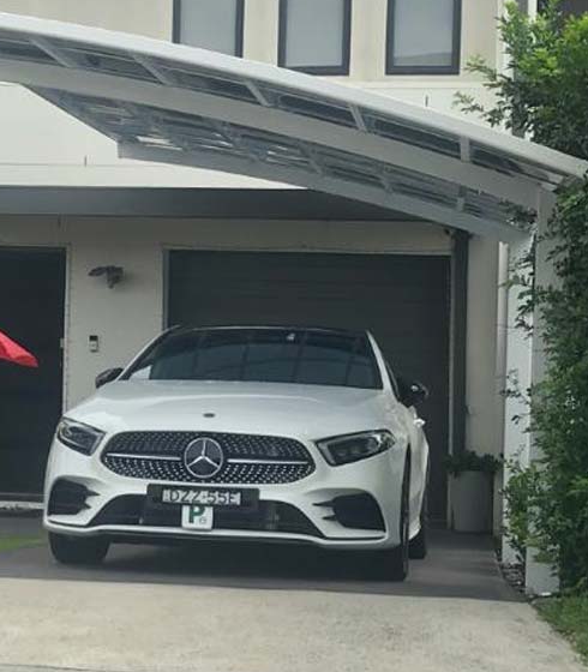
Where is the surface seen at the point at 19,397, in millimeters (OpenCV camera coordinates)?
(-2741, 619, 13145)

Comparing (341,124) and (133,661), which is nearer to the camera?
(133,661)

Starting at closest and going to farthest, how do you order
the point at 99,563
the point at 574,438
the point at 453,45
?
the point at 574,438
the point at 99,563
the point at 453,45

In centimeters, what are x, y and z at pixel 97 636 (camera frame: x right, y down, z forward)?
(-87, 133, 589)

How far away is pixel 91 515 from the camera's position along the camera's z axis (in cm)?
755

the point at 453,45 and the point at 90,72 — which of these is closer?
the point at 90,72

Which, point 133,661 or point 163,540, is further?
point 163,540

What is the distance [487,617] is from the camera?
669 cm

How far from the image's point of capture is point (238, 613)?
254 inches

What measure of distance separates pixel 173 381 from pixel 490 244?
4.85m

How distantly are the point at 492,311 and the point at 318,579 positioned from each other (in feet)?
16.9

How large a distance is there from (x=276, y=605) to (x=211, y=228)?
6.70m

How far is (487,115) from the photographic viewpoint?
737cm

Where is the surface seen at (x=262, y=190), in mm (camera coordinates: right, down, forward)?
(-287, -1321, 11913)

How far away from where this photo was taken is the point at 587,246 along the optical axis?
6829mm

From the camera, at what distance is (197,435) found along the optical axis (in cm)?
752

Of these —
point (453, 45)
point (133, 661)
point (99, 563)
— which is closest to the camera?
point (133, 661)

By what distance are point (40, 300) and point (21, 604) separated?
6895 mm

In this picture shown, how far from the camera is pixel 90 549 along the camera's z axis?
810 cm

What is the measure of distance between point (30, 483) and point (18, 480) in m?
0.12

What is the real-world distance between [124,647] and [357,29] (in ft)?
27.1

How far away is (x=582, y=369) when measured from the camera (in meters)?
6.88

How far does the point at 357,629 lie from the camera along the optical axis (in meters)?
6.21
